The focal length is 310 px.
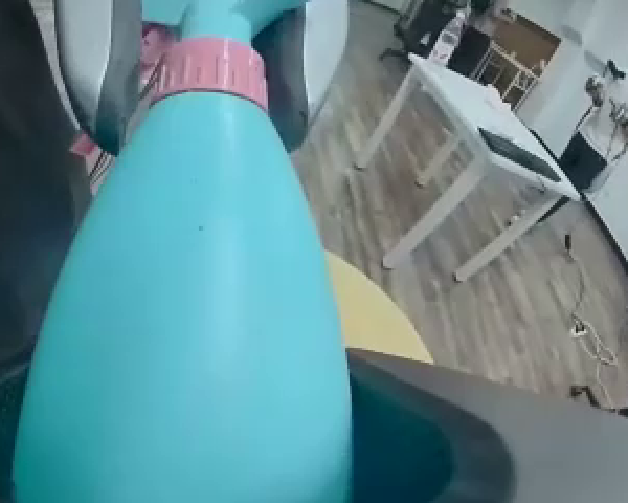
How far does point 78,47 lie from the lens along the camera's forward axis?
0.052 m

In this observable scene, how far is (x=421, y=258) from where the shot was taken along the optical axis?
1.919 meters

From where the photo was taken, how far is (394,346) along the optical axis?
21.64 inches

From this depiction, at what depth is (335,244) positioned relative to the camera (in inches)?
67.05

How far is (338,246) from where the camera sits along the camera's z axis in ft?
5.578

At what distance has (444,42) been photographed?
1.426m

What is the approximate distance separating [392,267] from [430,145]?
5.171ft

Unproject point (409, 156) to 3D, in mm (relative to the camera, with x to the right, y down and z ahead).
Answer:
(776, -718, 2529)

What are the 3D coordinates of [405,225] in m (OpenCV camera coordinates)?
(0.556, -0.148, 2.020)

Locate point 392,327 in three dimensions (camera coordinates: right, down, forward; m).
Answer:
(0.133, 0.128, 0.564)

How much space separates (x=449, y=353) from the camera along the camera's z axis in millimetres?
1637

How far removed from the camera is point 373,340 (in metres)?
0.538

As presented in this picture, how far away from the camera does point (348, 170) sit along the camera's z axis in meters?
2.090
